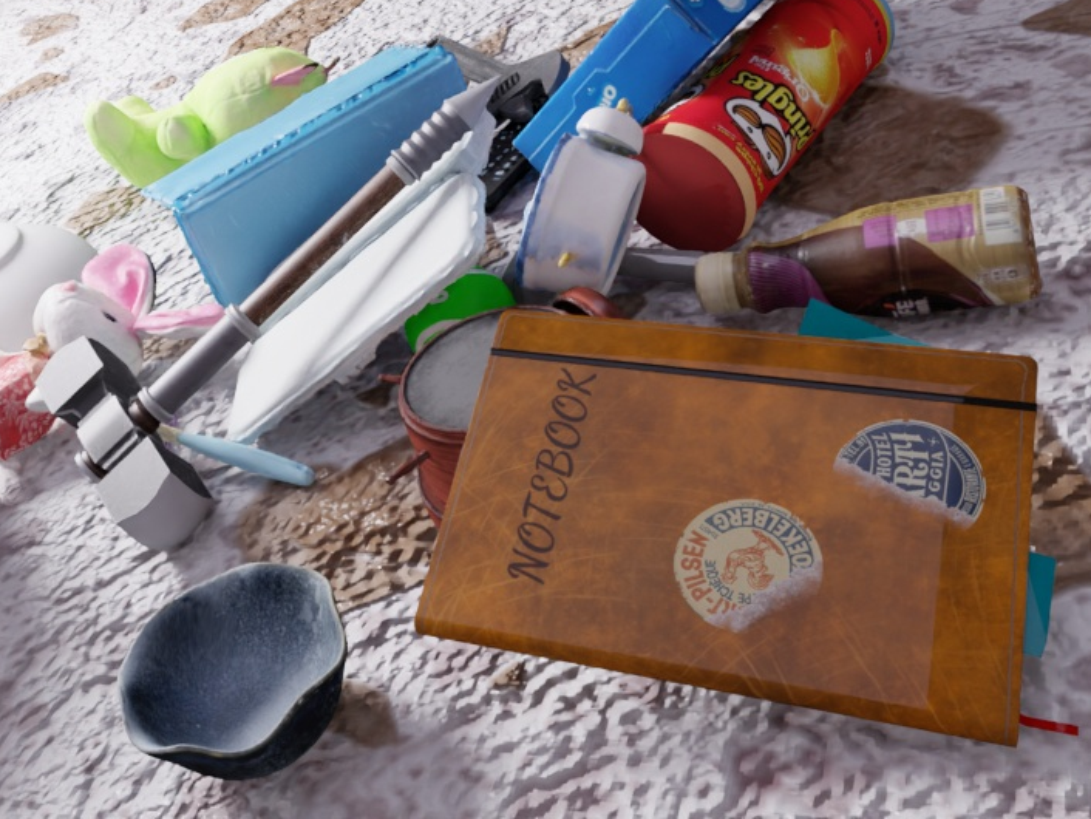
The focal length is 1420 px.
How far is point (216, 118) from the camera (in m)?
1.09
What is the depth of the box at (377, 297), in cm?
85.4
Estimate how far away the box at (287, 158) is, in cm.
102.3
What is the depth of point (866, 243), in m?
0.70
